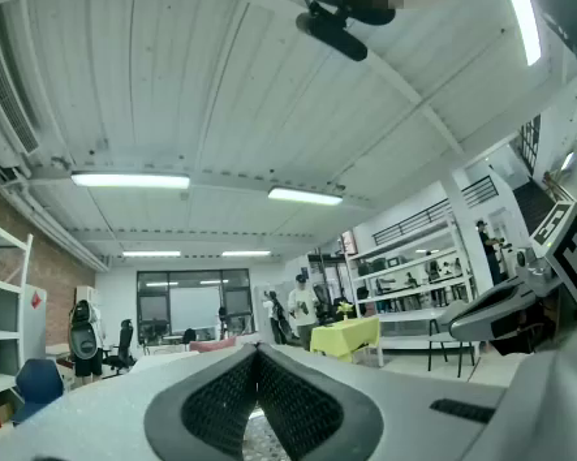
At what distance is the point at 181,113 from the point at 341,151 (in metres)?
1.92

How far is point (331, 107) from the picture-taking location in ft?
6.03

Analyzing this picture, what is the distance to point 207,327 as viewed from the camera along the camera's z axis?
4.41 m

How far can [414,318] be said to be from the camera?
8.546ft

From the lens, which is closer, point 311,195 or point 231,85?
point 231,85

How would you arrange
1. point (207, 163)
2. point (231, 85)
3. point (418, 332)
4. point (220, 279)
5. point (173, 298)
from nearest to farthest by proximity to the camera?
point (231, 85) → point (207, 163) → point (418, 332) → point (173, 298) → point (220, 279)

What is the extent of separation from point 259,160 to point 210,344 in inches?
92.13

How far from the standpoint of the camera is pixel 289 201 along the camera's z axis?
10.991 ft

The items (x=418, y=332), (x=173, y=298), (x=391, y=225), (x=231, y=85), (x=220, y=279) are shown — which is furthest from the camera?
(x=391, y=225)

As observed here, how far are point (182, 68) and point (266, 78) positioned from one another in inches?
26.05

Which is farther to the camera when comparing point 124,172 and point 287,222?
point 287,222

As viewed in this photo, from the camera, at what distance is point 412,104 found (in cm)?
189.9

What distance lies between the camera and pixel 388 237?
894.1 cm

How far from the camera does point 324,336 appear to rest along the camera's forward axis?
8.085ft

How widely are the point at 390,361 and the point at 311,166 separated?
3.09 metres

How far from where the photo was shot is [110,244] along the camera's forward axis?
3200 mm

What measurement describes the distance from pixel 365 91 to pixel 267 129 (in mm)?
1039

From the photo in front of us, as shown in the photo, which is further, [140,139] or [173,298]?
[173,298]

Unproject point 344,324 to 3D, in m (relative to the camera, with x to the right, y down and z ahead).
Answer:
(0.811, 1.289, 2.565)

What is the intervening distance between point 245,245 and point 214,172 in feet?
8.25

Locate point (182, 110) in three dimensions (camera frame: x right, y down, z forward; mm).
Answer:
(-882, -1096, 1446)

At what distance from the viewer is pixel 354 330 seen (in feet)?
7.85

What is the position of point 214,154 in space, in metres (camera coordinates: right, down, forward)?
(-0.809, -0.879, 2.053)
